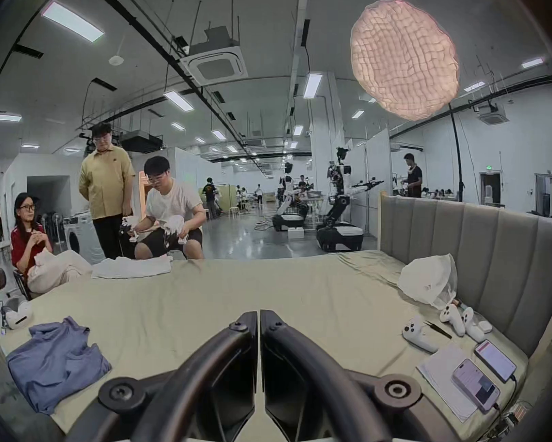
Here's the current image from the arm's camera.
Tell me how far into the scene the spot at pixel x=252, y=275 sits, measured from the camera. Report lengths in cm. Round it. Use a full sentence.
The spot at pixel x=252, y=275 has a depth from the camera of 91cm.
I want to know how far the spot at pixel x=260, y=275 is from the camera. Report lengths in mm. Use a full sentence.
From where the picture was taken, the spot at pixel x=260, y=275 is about 909mm away.
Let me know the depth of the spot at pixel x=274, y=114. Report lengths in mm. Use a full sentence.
The camera is separated from the spot at pixel x=274, y=114 by 6823mm.
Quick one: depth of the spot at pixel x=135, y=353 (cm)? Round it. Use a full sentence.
Seen from the camera, the spot at pixel x=135, y=353 lies at a depth of 35cm.
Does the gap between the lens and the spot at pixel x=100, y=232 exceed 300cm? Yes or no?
no
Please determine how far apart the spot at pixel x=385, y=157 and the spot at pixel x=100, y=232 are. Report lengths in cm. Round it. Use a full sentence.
The straight-line distance between the spot at pixel x=385, y=157 and the spot at pixel x=100, y=232 is 372cm.
